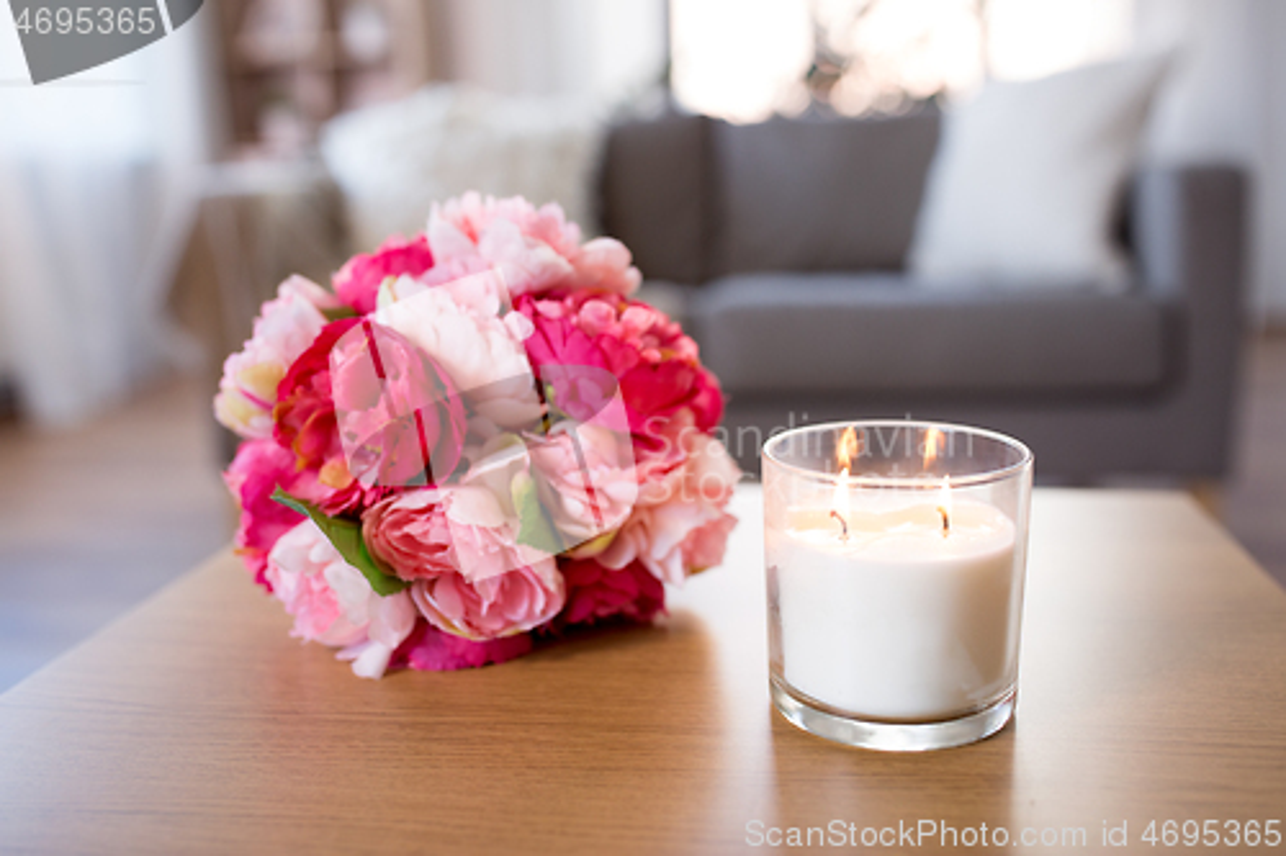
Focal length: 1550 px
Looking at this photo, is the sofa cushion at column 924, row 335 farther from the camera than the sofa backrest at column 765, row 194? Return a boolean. False
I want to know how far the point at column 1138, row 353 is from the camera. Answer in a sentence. From the look of it, the point at column 1138, row 353 is 2.42 meters from the camera.
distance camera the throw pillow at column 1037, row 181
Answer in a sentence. From the viewpoint of this photo, the throw pillow at column 1037, row 181 is 2.67 meters away.
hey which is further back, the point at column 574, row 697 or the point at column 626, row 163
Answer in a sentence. Between the point at column 626, row 163 and the point at column 574, row 697, the one that lies farther from the camera is the point at column 626, row 163.
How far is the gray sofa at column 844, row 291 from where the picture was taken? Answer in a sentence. The image puts the gray sofa at column 844, row 291 at a depth of 2.61 meters.
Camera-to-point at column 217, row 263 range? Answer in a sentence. In camera coordinates, the point at column 217, row 263 has a depth of 2.51 meters.
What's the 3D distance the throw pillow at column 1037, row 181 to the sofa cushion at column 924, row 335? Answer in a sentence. The estimated distance from the sofa cushion at column 924, row 335 to the throw pillow at column 1037, row 181 is 0.42 meters.
